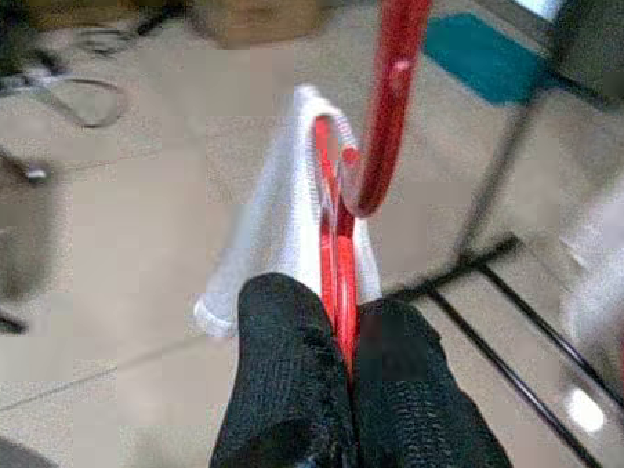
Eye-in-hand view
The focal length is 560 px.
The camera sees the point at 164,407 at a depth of 89.2 cm.
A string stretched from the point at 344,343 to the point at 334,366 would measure 1.7 cm.
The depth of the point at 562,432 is 94.9 cm.
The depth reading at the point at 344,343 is 8.8 cm.
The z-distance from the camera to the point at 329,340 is 7.5 cm.
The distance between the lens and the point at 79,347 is 95.2 cm.
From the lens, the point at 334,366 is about 7.1 cm away.
